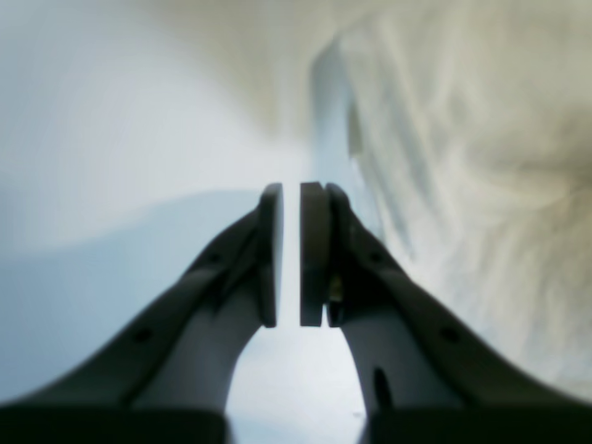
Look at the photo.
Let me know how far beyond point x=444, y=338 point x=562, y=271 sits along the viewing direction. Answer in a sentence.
The front-to-back separation from point x=444, y=338 back to point x=562, y=271 is 3.4 in.
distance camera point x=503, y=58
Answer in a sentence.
Point x=503, y=58 is at a depth of 4.7 in.
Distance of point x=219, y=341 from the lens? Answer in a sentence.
The depth of point x=219, y=341 is 3.2 in.
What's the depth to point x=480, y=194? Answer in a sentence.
Looking through the camera, point x=480, y=194 is about 5.4 in away.
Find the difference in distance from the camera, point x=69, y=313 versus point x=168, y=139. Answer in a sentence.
Relative to the camera, point x=69, y=313 is deeper than point x=168, y=139 by 1.4 in.
